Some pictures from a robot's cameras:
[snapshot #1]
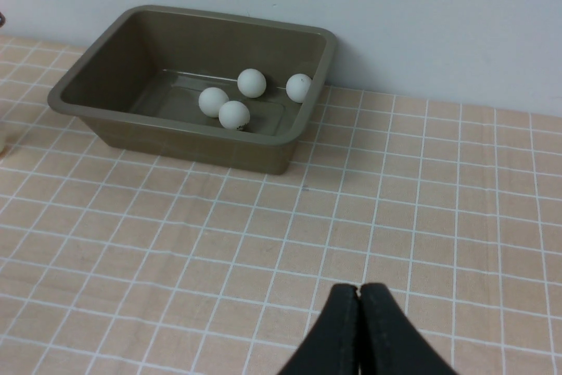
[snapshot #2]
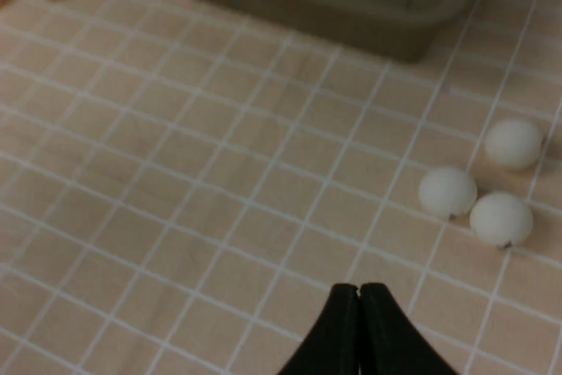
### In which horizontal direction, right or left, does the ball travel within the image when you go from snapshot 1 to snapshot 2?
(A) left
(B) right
(B)

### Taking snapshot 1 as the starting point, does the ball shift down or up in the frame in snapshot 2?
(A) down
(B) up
(A)

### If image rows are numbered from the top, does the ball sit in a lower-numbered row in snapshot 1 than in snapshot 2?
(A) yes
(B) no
(A)

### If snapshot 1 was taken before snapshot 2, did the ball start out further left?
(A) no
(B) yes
(B)

